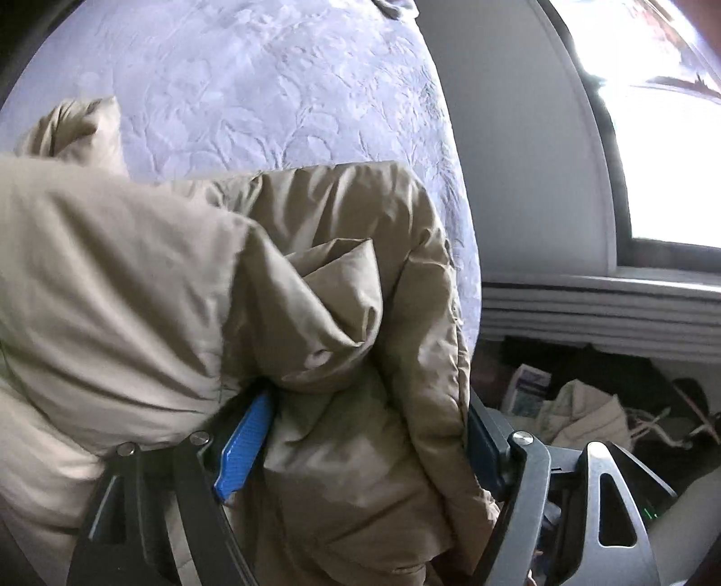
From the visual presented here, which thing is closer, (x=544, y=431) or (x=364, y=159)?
(x=364, y=159)

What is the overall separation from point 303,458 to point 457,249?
1.141 feet

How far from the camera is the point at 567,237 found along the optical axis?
0.664m

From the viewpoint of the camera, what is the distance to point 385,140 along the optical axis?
26.2 centimetres

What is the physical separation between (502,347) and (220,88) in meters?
1.052

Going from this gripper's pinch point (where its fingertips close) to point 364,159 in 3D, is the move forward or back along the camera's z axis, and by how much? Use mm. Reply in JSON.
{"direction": "forward", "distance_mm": 109}

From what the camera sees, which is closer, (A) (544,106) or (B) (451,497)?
(B) (451,497)

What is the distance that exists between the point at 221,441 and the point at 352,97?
29.4cm

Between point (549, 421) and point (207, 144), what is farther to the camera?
point (549, 421)

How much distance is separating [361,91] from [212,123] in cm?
17.5

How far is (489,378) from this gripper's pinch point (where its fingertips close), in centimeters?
92.6

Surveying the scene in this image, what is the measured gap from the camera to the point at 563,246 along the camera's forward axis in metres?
0.685

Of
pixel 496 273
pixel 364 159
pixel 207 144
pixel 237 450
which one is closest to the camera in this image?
pixel 237 450

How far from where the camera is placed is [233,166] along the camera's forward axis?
0.494 feet

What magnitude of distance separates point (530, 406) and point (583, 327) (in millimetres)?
313

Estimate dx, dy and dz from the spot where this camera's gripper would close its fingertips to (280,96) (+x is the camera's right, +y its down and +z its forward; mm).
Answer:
(-61, -198, 34)

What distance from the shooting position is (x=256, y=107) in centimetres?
15.3

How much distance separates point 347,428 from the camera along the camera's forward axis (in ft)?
0.328

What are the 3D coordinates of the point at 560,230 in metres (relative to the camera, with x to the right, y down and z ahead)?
(0.612, -0.238, 0.673)

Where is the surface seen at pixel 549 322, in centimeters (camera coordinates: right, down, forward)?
(63.5, 4.9, 78.8)

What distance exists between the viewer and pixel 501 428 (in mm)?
77

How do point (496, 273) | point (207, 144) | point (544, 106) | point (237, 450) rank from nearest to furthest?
point (237, 450), point (207, 144), point (544, 106), point (496, 273)

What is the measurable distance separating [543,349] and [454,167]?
765mm

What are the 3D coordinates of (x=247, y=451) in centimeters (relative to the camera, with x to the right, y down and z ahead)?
(-3.8, 4.8, 7.9)

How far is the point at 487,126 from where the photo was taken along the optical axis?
0.674m

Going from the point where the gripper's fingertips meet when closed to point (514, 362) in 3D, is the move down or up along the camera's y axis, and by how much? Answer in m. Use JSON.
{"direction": "down", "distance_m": 0.157}

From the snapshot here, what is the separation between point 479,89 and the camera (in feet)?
2.033
